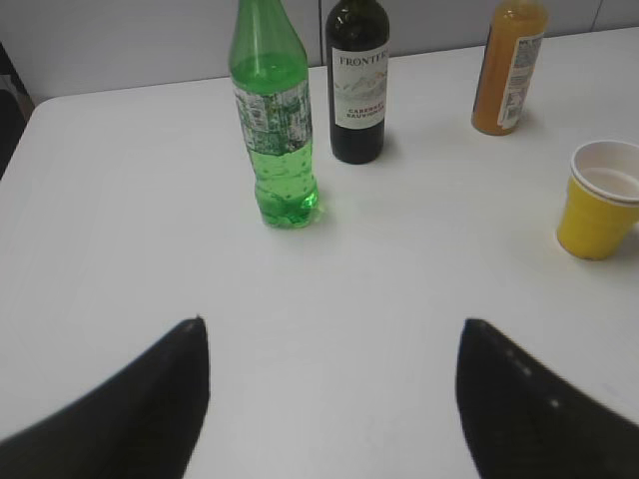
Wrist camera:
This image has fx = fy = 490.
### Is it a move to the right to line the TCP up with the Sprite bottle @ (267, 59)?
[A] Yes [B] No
B

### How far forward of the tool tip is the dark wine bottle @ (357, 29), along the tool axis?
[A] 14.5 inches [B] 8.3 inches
A

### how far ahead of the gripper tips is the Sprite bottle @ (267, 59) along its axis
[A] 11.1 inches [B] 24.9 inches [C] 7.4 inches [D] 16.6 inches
A

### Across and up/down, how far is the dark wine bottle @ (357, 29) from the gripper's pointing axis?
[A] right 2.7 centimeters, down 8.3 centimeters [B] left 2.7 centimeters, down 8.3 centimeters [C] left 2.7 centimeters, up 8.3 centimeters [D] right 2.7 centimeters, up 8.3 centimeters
D

